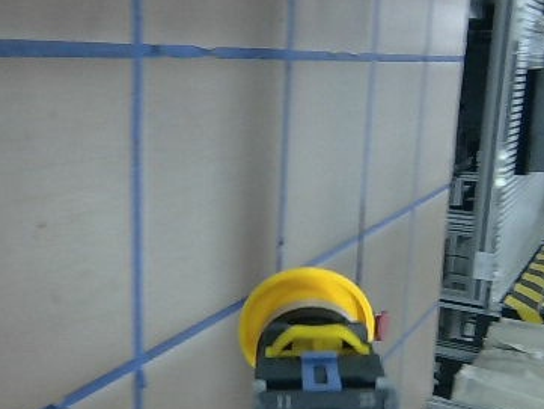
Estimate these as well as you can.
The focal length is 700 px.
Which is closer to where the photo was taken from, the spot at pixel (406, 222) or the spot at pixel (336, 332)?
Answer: Pretty sure it's the spot at pixel (336, 332).
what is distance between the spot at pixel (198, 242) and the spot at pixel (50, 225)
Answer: Estimated: 18 cm.
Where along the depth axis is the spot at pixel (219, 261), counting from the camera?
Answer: The spot at pixel (219, 261) sits about 65 cm away.
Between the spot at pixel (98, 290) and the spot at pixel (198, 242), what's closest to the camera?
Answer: The spot at pixel (98, 290) is nearer the lens.
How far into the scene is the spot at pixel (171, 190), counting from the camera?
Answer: Approximately 57 cm.
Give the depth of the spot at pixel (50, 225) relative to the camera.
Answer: It's about 45 cm away.
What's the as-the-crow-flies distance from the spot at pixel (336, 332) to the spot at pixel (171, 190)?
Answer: Best guess: 42 cm.
